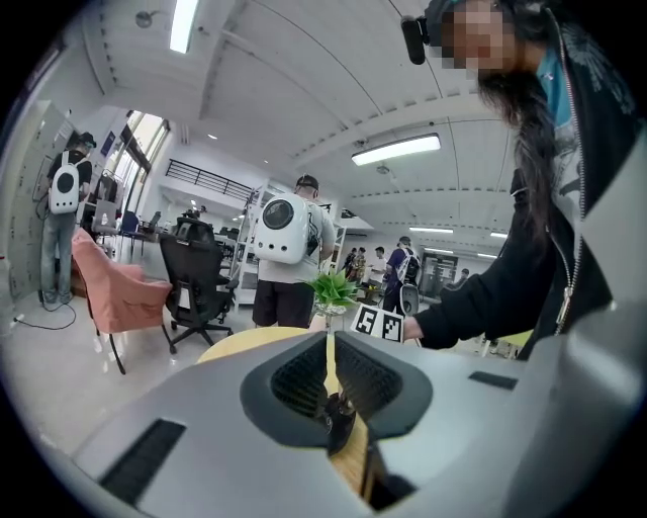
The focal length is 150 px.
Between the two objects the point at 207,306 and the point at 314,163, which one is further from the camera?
the point at 314,163

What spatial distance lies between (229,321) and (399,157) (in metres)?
3.450

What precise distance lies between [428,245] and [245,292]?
218.40 inches

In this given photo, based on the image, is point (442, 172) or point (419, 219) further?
point (419, 219)

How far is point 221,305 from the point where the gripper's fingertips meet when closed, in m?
1.464

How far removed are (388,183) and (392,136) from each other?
1311 mm

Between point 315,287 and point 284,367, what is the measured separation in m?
0.392

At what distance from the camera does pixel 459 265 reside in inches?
158.29

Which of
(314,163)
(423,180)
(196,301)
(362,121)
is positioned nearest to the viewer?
(196,301)

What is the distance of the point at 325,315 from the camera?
0.523 metres

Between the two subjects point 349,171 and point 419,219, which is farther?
point 419,219

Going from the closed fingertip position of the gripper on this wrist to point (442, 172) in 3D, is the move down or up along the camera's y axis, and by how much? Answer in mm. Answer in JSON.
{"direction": "up", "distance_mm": 1522}

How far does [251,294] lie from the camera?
238.0 cm

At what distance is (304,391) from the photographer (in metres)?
0.073

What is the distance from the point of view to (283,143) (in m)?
2.340

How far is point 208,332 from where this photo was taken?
1.309m

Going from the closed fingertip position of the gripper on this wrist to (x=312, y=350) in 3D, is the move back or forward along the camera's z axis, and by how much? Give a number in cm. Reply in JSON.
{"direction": "back", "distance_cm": 2.4}

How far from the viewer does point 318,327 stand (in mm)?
509

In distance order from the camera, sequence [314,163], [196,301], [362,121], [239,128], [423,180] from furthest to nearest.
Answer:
[314,163] → [423,180] → [239,128] → [362,121] → [196,301]

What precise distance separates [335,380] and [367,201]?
159.80 inches

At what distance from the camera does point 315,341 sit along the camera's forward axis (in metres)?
0.093

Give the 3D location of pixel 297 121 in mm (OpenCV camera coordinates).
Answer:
(-410, -2023, 1797)

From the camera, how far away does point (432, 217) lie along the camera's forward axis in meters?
3.690

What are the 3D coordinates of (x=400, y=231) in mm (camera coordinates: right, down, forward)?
(2408, -877, 4562)

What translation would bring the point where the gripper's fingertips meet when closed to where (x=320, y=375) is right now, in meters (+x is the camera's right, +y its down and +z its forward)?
(-0.011, 0.028, -0.019)

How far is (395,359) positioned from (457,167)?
3061 millimetres

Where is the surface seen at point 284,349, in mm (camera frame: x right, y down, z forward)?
(-23, 52, 78)
